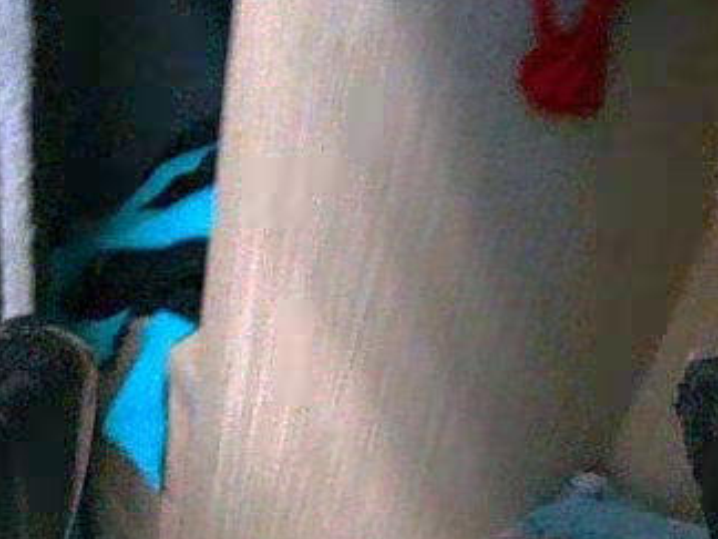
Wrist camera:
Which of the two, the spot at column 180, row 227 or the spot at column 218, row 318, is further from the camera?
The spot at column 180, row 227.
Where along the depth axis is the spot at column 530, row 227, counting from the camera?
49.1 cm.
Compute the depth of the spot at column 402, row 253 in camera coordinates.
44.7 cm.
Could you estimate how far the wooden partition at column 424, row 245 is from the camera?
45.3 cm.
